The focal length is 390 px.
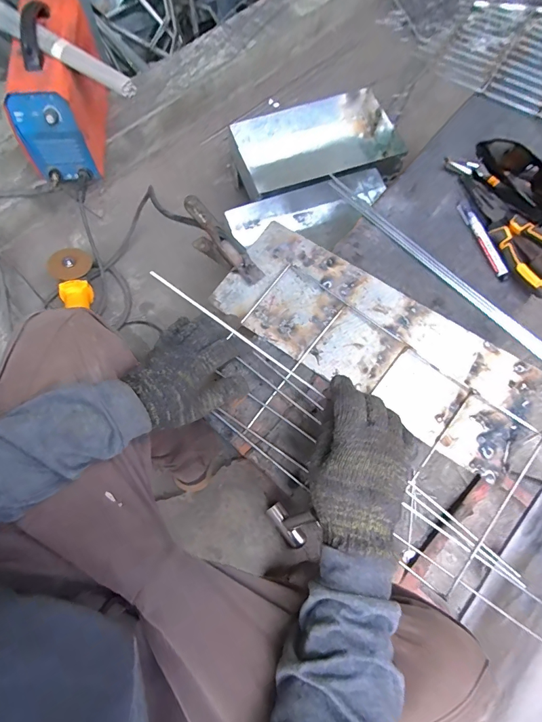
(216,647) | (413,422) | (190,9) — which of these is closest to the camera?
(216,647)

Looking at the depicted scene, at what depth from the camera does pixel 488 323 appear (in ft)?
1.752

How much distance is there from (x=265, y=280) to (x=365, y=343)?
16.0 centimetres

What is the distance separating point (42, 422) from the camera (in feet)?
1.187

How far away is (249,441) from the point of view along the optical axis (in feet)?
1.525

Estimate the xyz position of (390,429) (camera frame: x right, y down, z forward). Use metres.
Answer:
(0.109, 0.066, 0.360)

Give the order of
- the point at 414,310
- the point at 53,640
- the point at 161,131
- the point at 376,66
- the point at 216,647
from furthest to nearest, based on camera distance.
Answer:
the point at 376,66 > the point at 161,131 > the point at 414,310 > the point at 216,647 > the point at 53,640

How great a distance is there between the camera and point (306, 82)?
1.304 meters

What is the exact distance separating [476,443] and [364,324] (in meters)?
0.199

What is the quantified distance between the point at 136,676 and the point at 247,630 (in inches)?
4.16

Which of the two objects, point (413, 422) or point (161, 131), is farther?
point (161, 131)

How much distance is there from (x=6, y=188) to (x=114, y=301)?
36.5 centimetres

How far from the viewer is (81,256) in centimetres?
91.0

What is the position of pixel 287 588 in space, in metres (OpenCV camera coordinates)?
(0.016, 0.228, 0.365)

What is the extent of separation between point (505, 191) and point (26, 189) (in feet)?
3.315

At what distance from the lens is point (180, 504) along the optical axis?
0.809 metres

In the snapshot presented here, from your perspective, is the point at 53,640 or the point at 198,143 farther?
the point at 198,143

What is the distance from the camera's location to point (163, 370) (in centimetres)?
42.1

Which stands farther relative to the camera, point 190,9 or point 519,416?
point 190,9

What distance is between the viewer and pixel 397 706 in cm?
29.0

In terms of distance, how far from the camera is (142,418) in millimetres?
403

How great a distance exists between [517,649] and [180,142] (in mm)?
1377

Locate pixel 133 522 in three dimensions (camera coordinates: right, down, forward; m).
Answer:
(-0.147, 0.175, 0.390)
